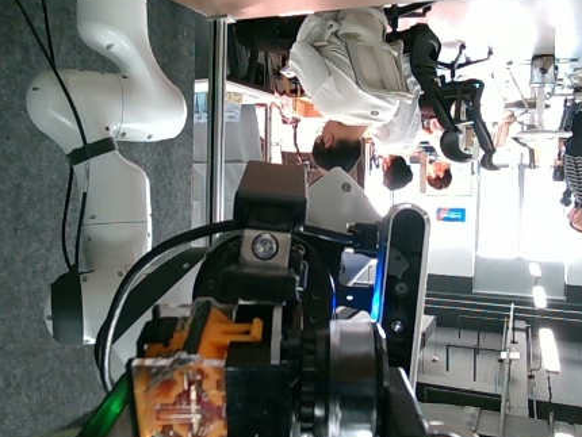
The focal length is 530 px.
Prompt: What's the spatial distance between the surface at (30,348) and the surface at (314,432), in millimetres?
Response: 1066 millimeters

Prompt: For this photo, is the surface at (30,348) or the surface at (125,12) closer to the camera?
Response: The surface at (125,12)

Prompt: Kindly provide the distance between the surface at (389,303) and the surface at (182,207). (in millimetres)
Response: 1308 millimeters

